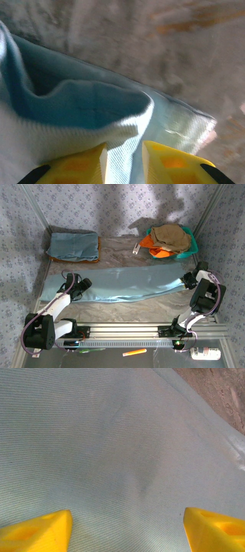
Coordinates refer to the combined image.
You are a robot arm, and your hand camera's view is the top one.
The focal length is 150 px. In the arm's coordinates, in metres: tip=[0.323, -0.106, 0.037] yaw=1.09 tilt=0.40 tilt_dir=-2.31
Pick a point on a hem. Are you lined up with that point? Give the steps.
Hem: pixel (141, 119)
Where the gripper would land: (127, 143)
Error right in the image ≈ 0.006 m
Error up in the image ≈ 0.016 m
Image right, in the arm's axes = (cos(yaw), sin(yaw)) = (cos(1.09), sin(1.09)) = (0.462, 0.887)
Image up, in the arm's axes = (-sin(yaw), cos(yaw)) = (-0.887, 0.462)
Move = error right × image right + error up × image up = 0.006 × (0.462, 0.887) + 0.016 × (-0.887, 0.462) = (-0.011, 0.013) m
Goal = tip + move = (0.323, -0.106) + (-0.011, 0.013) = (0.312, -0.093) m
Length of the move = √((-0.011)² + 0.013²) = 0.017 m
Lined up (within 0.02 m)? 0.017 < 0.02, so yes
